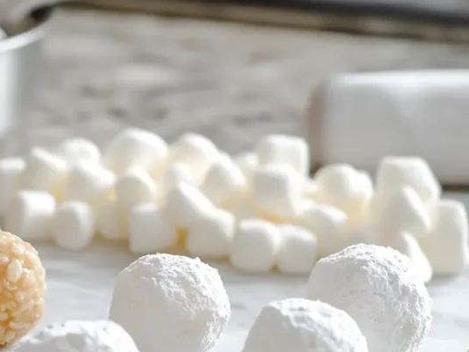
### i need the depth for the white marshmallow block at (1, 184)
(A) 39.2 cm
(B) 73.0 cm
B

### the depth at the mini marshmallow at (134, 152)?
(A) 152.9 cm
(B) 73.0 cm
B

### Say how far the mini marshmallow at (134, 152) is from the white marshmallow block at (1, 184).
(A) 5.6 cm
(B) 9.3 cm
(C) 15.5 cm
A

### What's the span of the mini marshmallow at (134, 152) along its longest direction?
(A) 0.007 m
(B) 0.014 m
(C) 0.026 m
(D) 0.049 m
C

